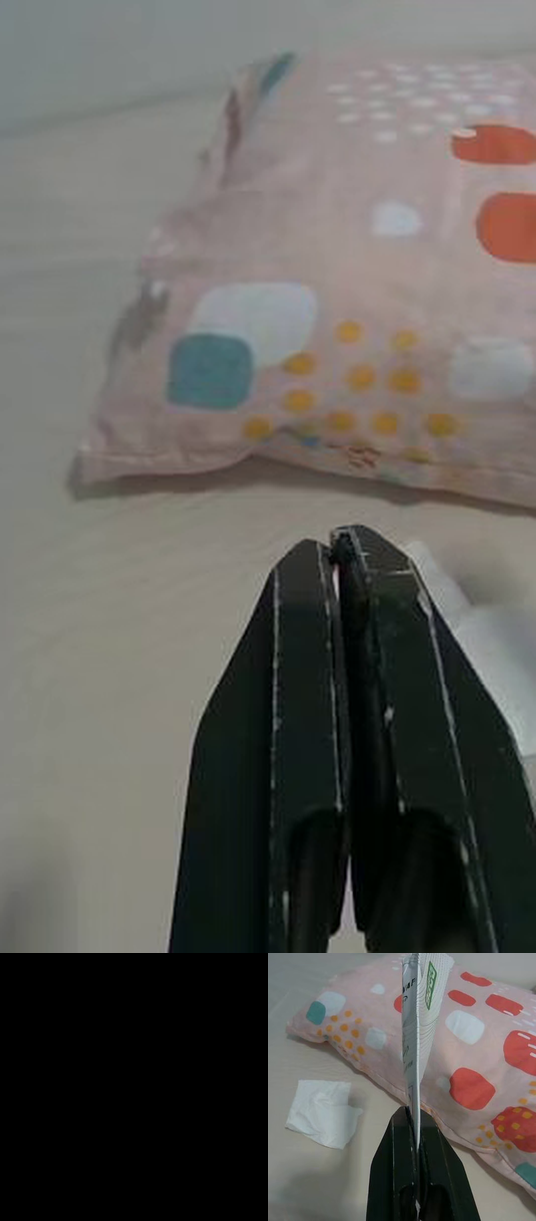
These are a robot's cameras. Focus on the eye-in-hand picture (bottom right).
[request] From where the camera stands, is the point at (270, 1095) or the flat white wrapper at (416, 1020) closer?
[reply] The flat white wrapper at (416, 1020) is closer.
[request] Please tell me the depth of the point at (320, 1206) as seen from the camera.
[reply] Its depth is about 30.9 centimetres.
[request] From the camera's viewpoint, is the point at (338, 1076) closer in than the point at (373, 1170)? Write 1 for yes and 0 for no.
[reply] 0
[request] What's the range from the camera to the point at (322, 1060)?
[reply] About 45.1 centimetres.
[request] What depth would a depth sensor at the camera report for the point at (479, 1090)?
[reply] 30.8 centimetres, roughly.
